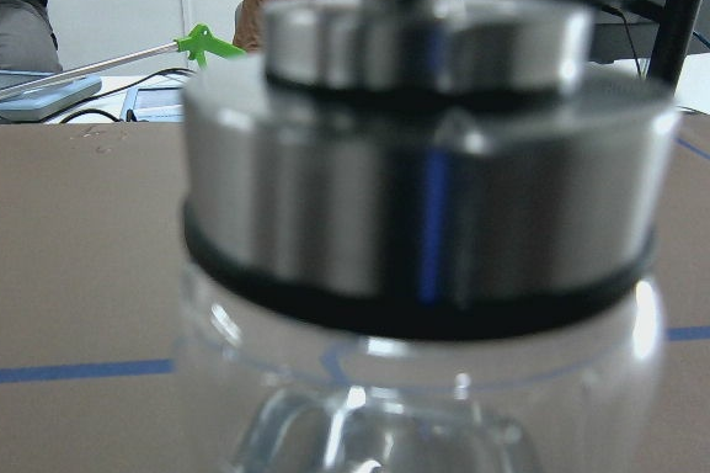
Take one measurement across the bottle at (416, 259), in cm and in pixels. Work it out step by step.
True span ≈ 30.9 cm
Opposite edges: (190, 253), (650, 266)
Apparent span = √((650 - 190)² + (266 - 253)²) = 460 px
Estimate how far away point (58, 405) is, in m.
0.254
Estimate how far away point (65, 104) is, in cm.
97.4
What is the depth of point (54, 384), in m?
0.265
